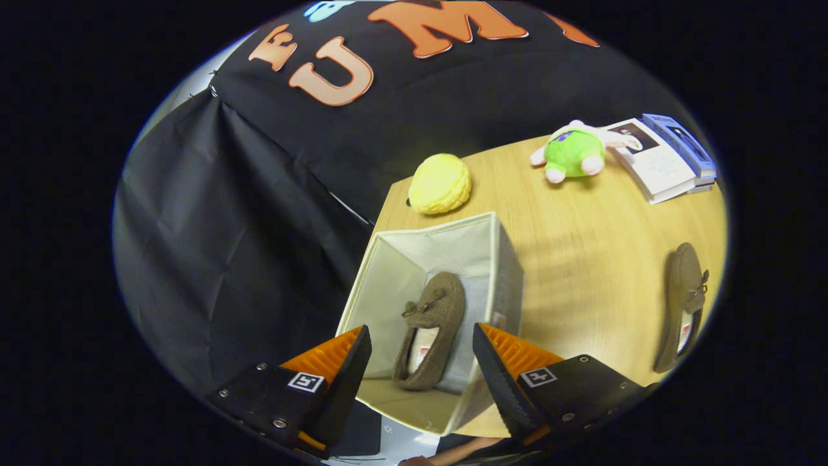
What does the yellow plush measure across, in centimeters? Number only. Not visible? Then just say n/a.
15.0

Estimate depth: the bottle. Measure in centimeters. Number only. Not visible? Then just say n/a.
n/a

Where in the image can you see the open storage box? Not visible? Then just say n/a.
(x=395, y=271)

